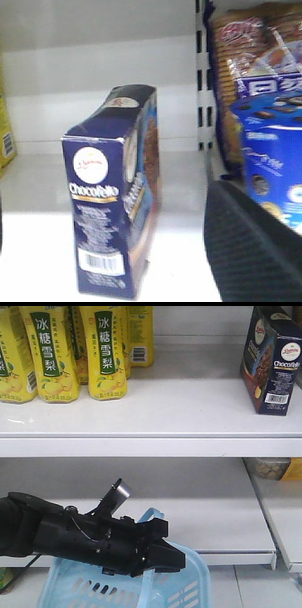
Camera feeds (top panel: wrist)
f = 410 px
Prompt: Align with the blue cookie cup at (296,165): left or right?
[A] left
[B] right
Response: B

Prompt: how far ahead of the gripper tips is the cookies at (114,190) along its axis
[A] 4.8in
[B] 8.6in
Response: A

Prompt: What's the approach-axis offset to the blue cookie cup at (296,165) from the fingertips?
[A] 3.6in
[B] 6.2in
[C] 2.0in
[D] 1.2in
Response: B

